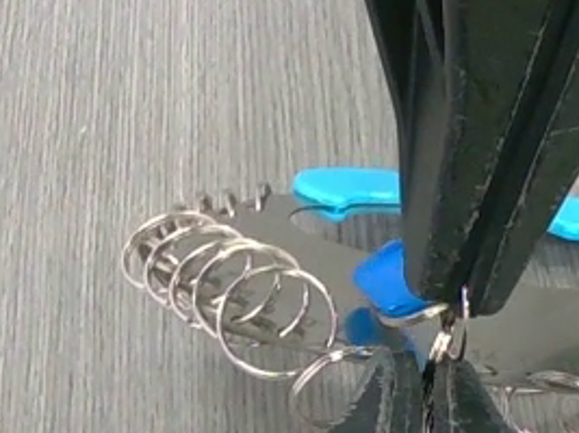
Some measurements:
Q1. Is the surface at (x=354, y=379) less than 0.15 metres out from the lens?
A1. Nope.

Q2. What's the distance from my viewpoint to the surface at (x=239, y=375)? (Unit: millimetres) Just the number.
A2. 253

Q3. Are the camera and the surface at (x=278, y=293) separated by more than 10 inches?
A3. Nope.

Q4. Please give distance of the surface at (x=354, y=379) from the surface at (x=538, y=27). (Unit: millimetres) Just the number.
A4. 167

